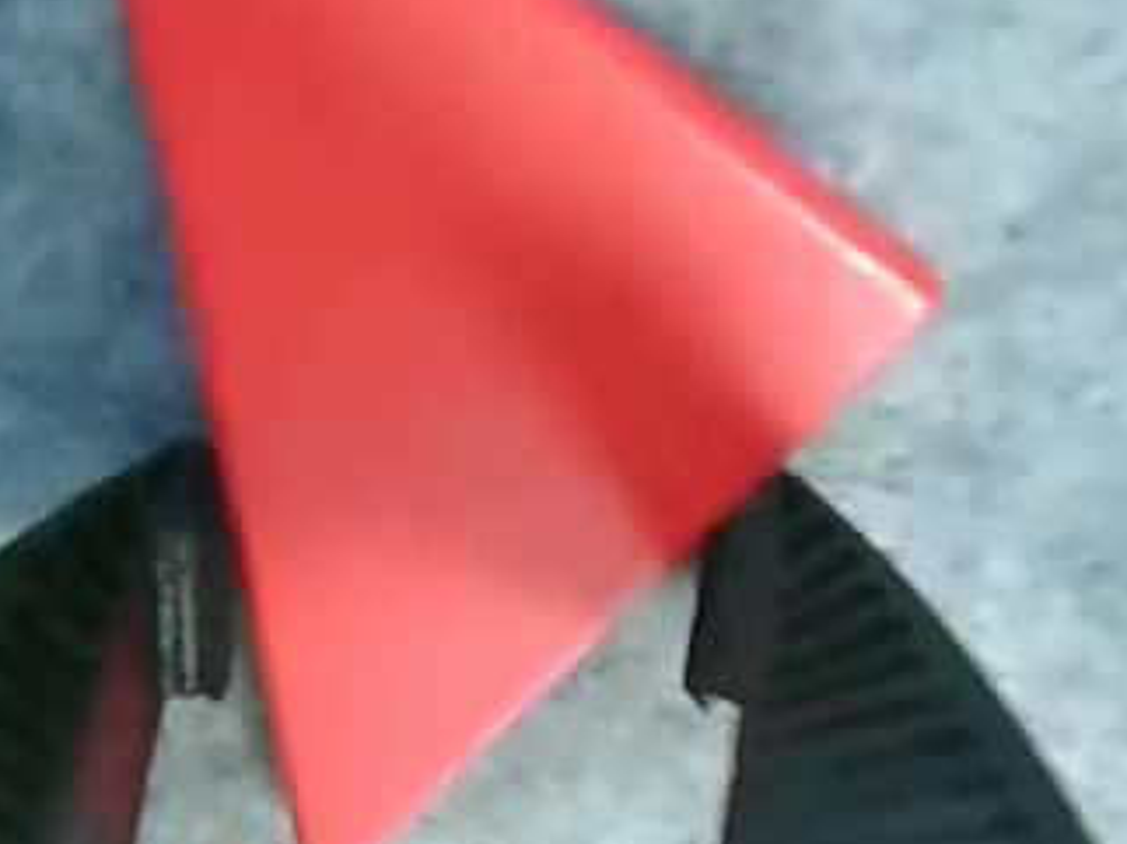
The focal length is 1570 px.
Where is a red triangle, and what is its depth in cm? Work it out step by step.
Position in the image: (526, 302)
Endpoints: (180, 258), (762, 137)
Size in pixels = √((762 - 180)² + (258 - 137)²) = 594 px
Physical size ≈ 3.8 cm
Depth = focal length · physical size / size in pixels = 1570 · 3.8 / 594 = 10.0 cm
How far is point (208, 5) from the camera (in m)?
0.10
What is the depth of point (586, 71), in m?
0.10
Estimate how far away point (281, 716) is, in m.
0.12
